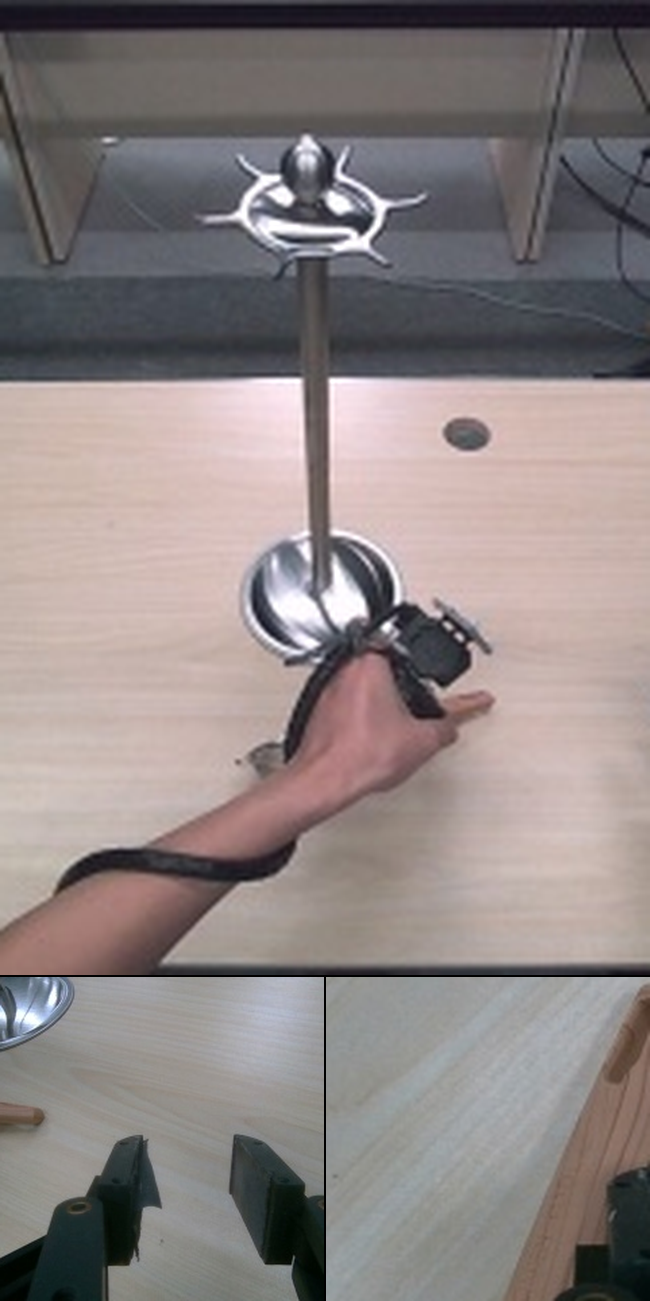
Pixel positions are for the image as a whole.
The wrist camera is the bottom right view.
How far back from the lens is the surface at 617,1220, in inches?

3.3 in

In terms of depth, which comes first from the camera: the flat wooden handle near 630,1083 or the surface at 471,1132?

the flat wooden handle near 630,1083

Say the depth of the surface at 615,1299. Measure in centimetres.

6.8 cm

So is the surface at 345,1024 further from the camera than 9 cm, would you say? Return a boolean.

true

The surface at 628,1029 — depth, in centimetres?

13.1 cm

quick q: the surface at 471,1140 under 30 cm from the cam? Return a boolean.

true

